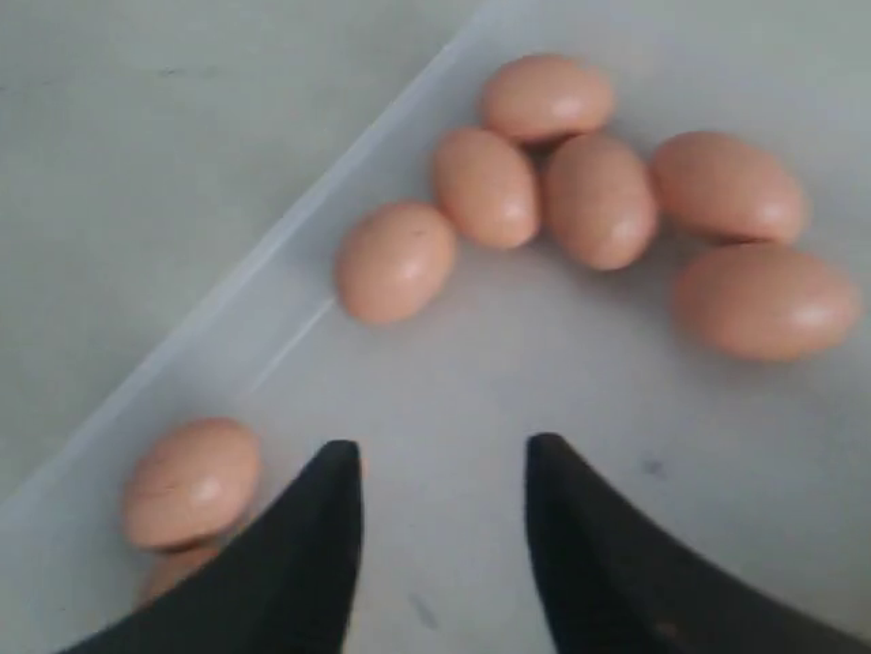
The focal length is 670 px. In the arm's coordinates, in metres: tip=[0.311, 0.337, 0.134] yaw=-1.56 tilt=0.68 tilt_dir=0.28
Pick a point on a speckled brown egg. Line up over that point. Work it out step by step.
Speckled brown egg: at (192, 487)
Where the gripper would land: (509, 500)
Error right in the picture ~ -0.110 m
Error up in the picture ~ 0.003 m
Picture right, in the arm's axes = (cos(yaw), sin(yaw)) = (cos(-1.56), sin(-1.56)) = (0.011, -1.000)
Picture up, in the arm's axes = (-sin(yaw), cos(yaw)) = (1.000, 0.011)
Move = error right * picture right + error up * picture up = -0.110 * (0.011, -1.000) + 0.003 * (1.000, 0.011) = (0.002, 0.110) m
Goal = tip + move = (0.311, 0.337) + (0.002, 0.110) = (0.313, 0.447) m
Length of the move = sqrt(0.002**2 + 0.110**2) = 0.110 m
Lined up before moving (within 0.02 m)? 0.110 >= 0.02, so no
